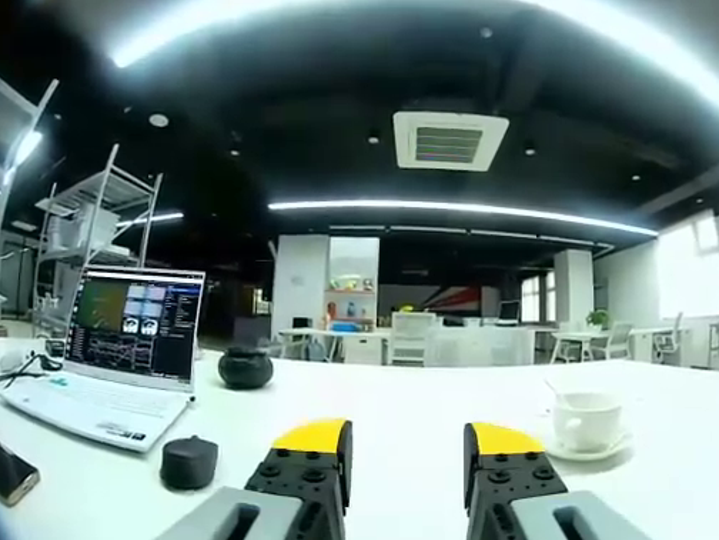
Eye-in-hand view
The distance from the camera to the white ceramic cup @ [587, 419] is 0.24 m.
Of the spot at pixel [460, 193] and the spot at pixel [355, 225], the camera is closer to the spot at pixel [460, 193].
From the lens, the spot at pixel [315, 202] is about 4.22 m away.
The additional distance from the camera to the spot at pixel [271, 135], beyond the spot at pixel [321, 55], is 0.96 m.
The 3D distance between the white ceramic cup @ [587, 419] and the spot at pixel [315, 202] comes to 4.24 m.
